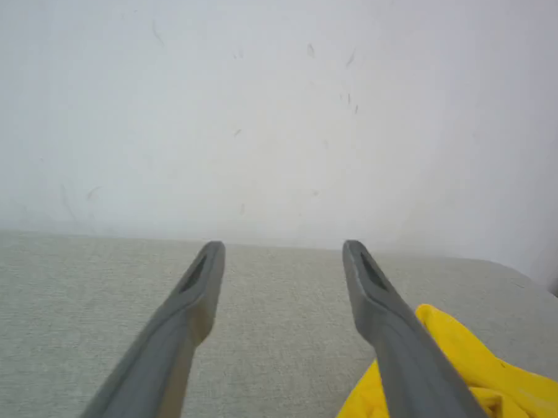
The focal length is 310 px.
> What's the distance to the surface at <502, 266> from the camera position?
550 millimetres
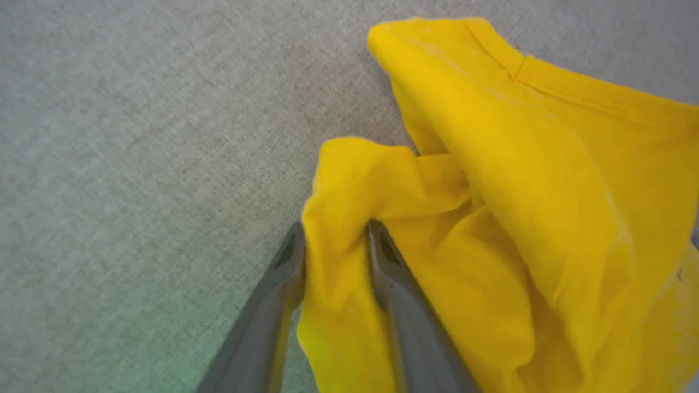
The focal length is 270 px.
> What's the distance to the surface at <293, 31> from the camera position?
101 millimetres
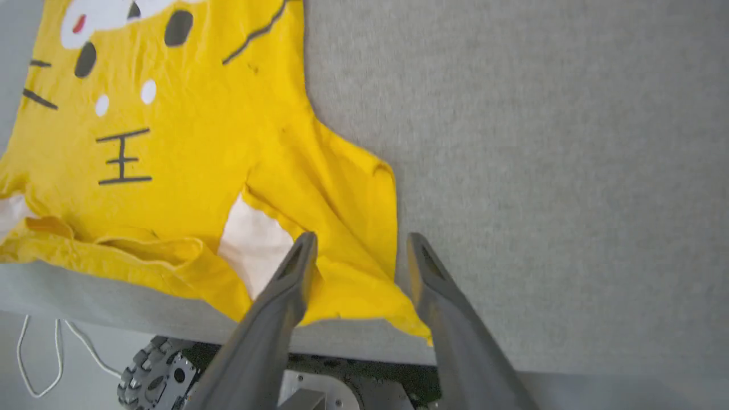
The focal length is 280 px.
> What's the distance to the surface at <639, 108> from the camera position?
136 millimetres
